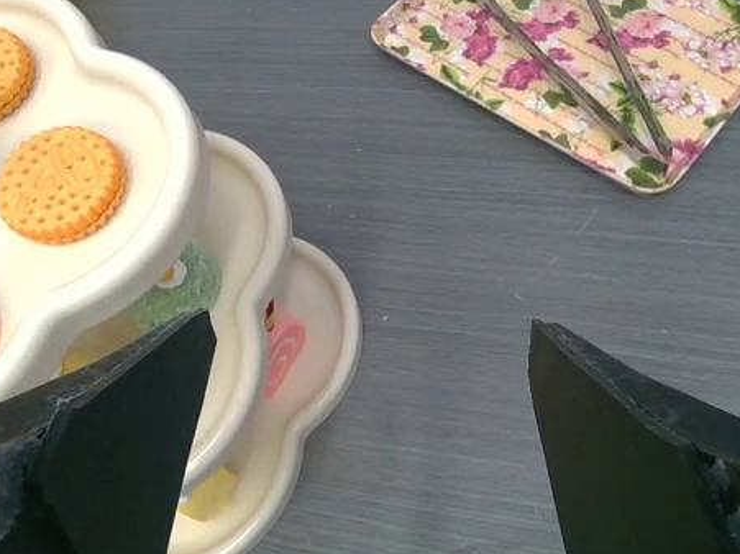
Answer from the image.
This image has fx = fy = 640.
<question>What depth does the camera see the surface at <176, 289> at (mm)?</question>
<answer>319 millimetres</answer>
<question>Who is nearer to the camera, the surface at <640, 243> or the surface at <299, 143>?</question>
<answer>The surface at <640, 243></answer>
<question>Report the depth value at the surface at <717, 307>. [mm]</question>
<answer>428 millimetres</answer>
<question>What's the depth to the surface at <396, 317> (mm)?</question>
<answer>459 millimetres</answer>
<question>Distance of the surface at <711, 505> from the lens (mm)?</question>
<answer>70 millimetres</answer>
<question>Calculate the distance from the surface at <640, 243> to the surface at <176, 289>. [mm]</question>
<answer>322 millimetres</answer>
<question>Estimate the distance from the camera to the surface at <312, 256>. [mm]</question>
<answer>471 millimetres</answer>
